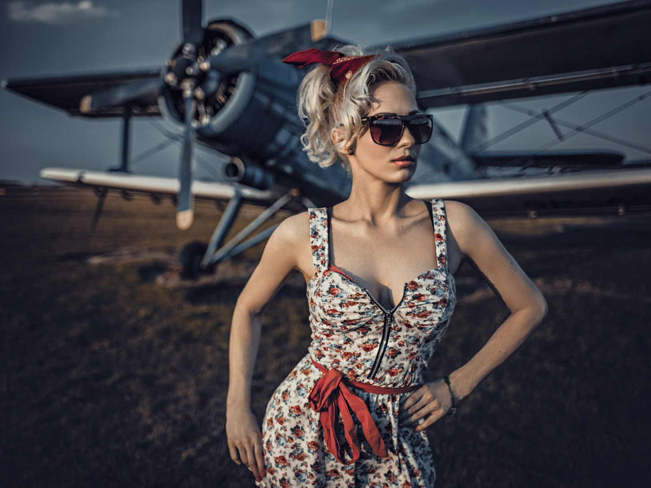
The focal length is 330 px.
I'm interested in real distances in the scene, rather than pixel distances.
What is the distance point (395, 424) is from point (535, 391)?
2290 millimetres

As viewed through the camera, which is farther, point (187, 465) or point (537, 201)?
point (537, 201)

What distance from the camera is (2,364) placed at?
2.89m

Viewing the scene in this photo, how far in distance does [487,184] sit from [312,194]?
2323 millimetres

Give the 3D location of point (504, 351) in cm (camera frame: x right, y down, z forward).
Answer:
(48, 29, 89)

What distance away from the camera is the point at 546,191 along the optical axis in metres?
4.08

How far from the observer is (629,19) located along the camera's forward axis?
3246 millimetres

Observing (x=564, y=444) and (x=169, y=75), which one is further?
(x=169, y=75)

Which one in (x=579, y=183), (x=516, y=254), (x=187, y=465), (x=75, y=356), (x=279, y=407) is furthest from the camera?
(x=516, y=254)

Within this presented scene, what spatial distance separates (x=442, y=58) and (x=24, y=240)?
1185cm

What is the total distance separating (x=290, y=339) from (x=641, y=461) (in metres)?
2.64

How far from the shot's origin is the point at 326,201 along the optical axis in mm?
4665

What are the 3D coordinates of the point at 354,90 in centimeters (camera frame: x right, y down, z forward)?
(7, -37, 80)

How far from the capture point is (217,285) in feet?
17.4

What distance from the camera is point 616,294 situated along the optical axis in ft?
15.7

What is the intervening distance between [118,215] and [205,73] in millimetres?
20415

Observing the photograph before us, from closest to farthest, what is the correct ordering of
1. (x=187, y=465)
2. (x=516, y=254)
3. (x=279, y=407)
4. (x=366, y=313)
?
(x=366, y=313), (x=279, y=407), (x=187, y=465), (x=516, y=254)

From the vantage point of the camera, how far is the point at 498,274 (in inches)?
34.9

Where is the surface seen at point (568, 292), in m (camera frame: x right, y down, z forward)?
(3.58, 0.71, 4.94)

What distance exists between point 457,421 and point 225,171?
131 inches

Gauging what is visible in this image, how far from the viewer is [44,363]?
9.65ft

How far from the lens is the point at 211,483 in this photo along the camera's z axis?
1.74 metres
